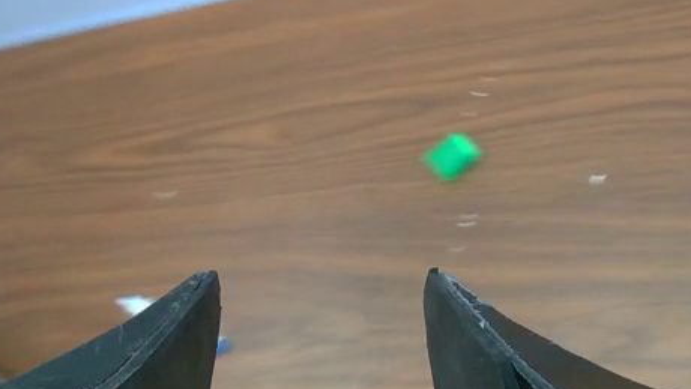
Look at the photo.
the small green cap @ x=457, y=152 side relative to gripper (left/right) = right
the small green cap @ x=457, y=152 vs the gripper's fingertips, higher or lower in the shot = higher
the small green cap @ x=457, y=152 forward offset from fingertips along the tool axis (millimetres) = 231
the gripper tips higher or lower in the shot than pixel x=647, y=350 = higher
